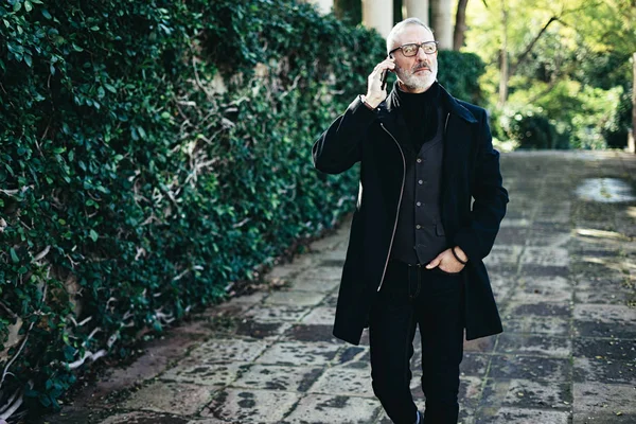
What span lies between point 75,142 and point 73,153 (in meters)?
0.06

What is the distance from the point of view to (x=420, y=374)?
15.6 feet

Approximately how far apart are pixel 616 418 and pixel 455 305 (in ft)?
4.45

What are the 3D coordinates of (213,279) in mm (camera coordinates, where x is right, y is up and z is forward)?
(-830, -535, 6238)

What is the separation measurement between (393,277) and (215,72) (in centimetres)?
335

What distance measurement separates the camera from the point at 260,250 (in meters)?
7.21

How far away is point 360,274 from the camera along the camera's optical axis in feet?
10.7

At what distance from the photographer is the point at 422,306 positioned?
320 centimetres

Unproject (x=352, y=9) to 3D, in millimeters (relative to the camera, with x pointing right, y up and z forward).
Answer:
(694, 4090, 15820)

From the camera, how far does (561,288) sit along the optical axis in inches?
253

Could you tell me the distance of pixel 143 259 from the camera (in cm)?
528

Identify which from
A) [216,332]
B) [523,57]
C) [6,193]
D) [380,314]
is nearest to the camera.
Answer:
[380,314]

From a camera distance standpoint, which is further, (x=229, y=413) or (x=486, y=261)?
(x=486, y=261)

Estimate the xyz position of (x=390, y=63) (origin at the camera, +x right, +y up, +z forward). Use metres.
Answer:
(0.29, 0.59, 3.10)

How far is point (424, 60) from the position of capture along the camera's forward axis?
311cm

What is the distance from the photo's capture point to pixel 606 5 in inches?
688

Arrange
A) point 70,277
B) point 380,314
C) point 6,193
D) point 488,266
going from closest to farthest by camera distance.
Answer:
point 380,314
point 6,193
point 70,277
point 488,266

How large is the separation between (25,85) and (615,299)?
14.8 ft

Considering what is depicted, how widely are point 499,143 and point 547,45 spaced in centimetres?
1146

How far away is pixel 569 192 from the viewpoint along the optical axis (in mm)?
10969

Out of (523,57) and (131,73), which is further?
(523,57)

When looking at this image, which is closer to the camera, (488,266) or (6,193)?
(6,193)

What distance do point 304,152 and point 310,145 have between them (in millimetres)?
182
